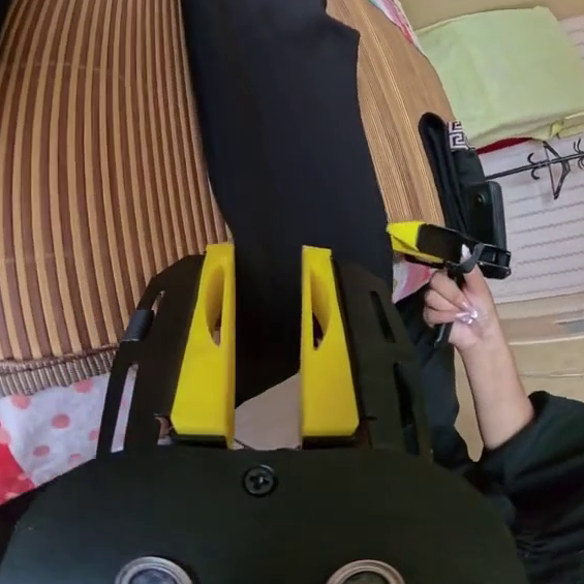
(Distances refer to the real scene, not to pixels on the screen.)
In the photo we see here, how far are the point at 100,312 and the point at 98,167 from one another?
78 mm

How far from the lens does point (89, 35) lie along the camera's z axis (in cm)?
11.0

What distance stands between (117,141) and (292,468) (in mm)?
176

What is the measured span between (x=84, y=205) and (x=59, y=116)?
5.6 centimetres

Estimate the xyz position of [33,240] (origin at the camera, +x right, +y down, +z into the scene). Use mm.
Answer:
(-122, -21, 102)

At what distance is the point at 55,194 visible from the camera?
109mm

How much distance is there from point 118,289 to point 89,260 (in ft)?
0.069

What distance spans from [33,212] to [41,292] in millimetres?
39

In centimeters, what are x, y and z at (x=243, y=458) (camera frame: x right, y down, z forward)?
(-0.9, 3.4, 5.4)

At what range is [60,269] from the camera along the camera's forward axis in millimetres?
112

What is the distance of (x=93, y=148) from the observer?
4.82 inches

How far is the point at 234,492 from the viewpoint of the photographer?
0.048 metres

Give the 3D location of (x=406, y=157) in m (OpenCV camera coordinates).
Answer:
(0.211, -0.236, 0.466)

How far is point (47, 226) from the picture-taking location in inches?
4.19

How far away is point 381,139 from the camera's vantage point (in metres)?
0.403

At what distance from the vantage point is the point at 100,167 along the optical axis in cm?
12.6

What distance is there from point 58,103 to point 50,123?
14mm

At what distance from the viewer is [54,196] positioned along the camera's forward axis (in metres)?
0.109
